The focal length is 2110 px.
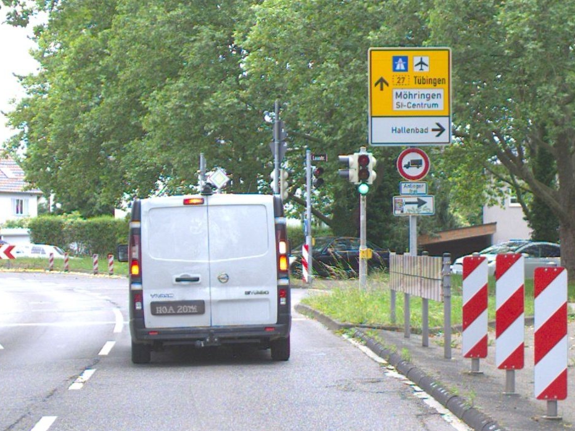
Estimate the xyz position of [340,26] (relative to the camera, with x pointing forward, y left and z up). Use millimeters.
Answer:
(60393, -1514, 5358)

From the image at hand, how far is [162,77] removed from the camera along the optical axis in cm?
7680

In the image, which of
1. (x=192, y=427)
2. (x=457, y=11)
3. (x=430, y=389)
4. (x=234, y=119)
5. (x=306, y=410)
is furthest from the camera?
(x=234, y=119)

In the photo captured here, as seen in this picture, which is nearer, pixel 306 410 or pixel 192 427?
pixel 192 427

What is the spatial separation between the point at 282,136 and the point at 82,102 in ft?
32.1

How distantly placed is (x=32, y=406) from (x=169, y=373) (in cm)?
417

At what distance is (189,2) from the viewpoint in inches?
2940

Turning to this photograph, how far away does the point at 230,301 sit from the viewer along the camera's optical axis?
23337mm

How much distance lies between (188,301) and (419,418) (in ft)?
20.9

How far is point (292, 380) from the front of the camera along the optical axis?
70.6 ft

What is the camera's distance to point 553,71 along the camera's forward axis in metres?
52.6

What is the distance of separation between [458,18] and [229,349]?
30.6 meters

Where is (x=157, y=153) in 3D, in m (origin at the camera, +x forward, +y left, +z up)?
(77.90, 4.80, 2.28)

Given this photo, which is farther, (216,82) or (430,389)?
(216,82)

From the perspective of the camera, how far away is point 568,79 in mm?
57774

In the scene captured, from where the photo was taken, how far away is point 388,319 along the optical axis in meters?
31.5

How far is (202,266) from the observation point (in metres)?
23.4

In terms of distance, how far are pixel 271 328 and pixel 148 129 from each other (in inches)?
2241

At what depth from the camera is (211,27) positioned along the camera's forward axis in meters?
77.3

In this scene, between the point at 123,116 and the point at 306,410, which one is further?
the point at 123,116

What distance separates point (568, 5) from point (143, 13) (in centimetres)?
2341

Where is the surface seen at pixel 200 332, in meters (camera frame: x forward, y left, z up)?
(23.30, 0.96, -1.28)

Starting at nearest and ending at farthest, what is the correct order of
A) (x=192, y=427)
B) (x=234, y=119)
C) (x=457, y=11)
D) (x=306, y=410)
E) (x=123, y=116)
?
(x=192, y=427)
(x=306, y=410)
(x=457, y=11)
(x=234, y=119)
(x=123, y=116)
